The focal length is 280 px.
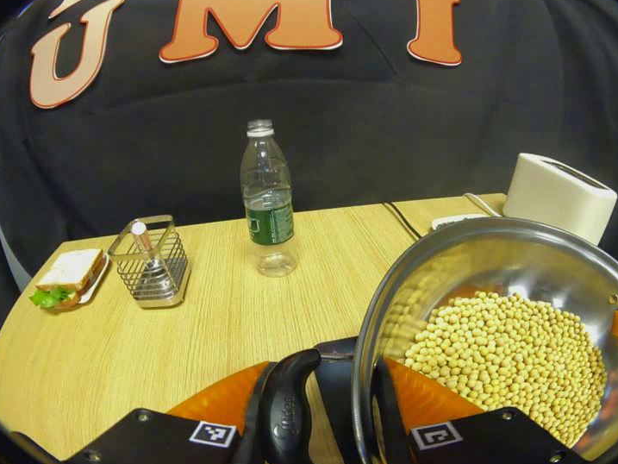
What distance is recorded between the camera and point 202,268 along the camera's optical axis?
433 millimetres

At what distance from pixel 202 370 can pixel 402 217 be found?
1.581 feet

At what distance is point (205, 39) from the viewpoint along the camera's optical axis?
38.4cm

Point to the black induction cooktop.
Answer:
(336, 362)

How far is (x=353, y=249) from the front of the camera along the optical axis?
470 mm

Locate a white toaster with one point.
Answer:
(560,194)

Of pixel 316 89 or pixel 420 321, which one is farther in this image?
pixel 316 89

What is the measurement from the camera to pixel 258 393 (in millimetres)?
96

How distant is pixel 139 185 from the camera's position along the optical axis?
1.835ft

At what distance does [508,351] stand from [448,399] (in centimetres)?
12.8

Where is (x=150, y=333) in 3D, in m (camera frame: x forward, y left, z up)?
(0.304, 0.215, -0.153)

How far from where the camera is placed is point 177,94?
446 mm

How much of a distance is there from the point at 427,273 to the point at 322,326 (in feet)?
0.608

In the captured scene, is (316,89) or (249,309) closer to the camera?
(249,309)

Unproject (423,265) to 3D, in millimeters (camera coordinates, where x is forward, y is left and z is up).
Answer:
(174, -78, -26)

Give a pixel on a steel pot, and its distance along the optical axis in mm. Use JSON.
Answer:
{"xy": [504, 263], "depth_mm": 203}

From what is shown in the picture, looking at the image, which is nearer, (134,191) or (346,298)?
(346,298)

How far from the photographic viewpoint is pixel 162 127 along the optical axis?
0.485m

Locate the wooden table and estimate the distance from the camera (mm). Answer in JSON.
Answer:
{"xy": [116, 349], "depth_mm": 272}

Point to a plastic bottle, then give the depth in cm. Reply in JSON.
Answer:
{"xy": [268, 198], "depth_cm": 33.1}

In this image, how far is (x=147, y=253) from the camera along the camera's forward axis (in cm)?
29.0

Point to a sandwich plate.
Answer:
[69,276]
